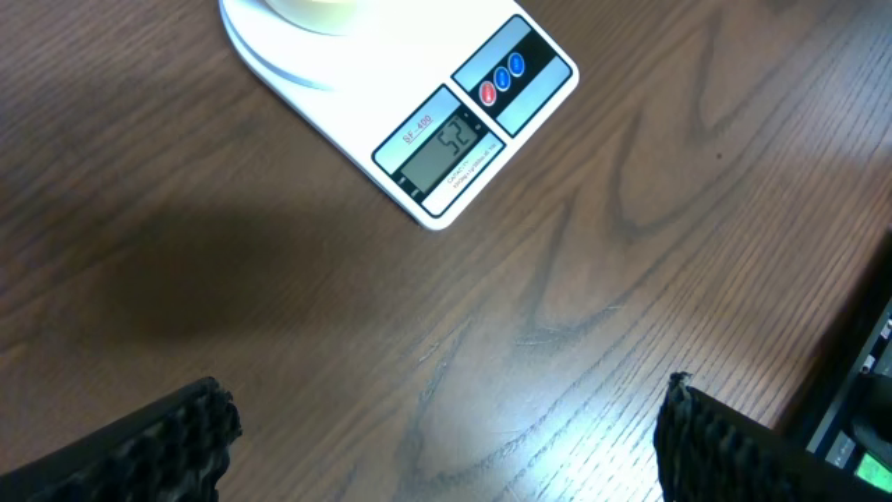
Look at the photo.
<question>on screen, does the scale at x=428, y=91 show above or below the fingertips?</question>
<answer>Above.</answer>
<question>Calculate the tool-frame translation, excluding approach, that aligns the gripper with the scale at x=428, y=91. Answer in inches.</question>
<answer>Left: 0.5 in; up: 1.5 in.</answer>
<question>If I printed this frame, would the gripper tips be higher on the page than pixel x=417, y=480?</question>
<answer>Yes.</answer>
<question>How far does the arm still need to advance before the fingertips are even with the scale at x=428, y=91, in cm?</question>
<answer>Approximately 22.3 cm.</answer>
